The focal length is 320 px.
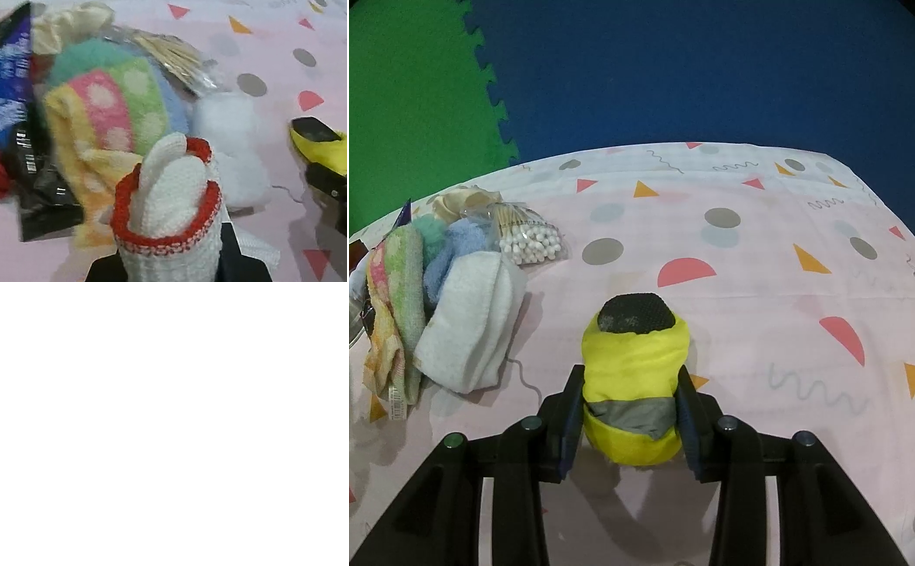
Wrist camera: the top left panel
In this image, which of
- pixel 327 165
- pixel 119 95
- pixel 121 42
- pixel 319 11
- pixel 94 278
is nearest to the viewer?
pixel 94 278

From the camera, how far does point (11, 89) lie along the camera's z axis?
7.06 inches

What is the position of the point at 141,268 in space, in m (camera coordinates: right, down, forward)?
(-0.008, 0.033, 0.078)

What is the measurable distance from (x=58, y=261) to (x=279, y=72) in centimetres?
28.1

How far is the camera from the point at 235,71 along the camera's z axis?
12.35 inches

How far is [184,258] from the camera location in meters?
0.077

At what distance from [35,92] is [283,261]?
20.7 cm

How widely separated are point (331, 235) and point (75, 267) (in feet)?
0.637

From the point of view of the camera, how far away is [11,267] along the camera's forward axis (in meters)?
0.171

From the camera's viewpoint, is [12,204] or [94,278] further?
[12,204]

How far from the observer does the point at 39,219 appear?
18.0 centimetres

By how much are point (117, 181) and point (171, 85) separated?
0.387 ft

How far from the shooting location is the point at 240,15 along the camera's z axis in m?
0.380

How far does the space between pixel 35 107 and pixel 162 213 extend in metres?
0.144

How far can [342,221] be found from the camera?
0.177 metres

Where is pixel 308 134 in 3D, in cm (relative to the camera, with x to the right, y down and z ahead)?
(11.6, -0.6, 25.9)

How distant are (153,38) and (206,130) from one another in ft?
0.374

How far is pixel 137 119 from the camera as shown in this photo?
0.599 feet

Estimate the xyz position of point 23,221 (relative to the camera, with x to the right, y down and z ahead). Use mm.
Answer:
(-94, 50, 182)

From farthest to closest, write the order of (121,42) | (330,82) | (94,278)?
(330,82)
(121,42)
(94,278)

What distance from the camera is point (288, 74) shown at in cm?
32.9

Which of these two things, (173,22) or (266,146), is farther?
(173,22)

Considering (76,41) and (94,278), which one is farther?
(76,41)
